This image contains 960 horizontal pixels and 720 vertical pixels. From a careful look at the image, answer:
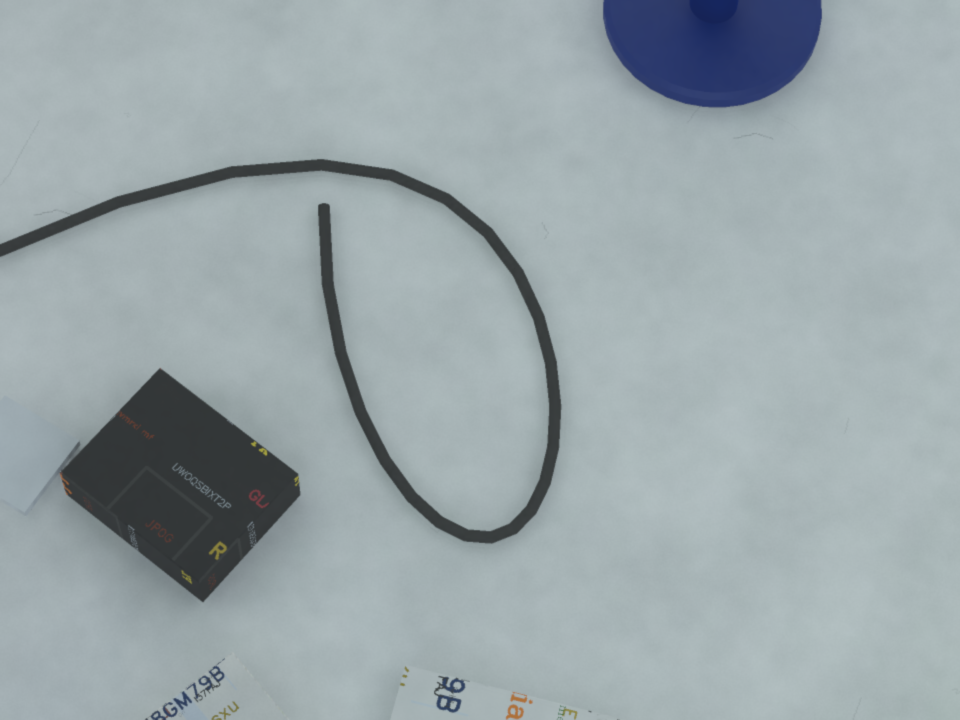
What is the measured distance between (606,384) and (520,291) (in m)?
0.069

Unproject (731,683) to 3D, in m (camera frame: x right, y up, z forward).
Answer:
(0.126, -0.162, 1.357)

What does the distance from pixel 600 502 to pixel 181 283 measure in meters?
0.254

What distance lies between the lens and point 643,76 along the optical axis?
1.495m

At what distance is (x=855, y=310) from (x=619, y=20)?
211mm

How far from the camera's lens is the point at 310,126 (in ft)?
4.886

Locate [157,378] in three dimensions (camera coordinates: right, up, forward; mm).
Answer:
(-165, -9, 1390)

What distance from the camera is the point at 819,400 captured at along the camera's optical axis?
1.425 meters

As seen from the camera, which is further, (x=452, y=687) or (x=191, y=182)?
(x=191, y=182)

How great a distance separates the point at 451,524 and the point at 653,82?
0.283 metres

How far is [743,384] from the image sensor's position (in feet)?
4.685

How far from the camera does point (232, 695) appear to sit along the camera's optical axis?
4.323ft

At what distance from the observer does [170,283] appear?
1.446m

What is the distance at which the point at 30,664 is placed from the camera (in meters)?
1.354

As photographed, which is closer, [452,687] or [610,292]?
[452,687]

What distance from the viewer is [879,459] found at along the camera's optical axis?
141.1 centimetres

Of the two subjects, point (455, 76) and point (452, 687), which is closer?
point (452, 687)

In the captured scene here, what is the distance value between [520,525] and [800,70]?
31.5 centimetres

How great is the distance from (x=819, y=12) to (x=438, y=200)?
242mm

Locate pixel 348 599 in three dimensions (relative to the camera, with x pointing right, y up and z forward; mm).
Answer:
(-66, -121, 1372)

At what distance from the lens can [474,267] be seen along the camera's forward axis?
145.4cm
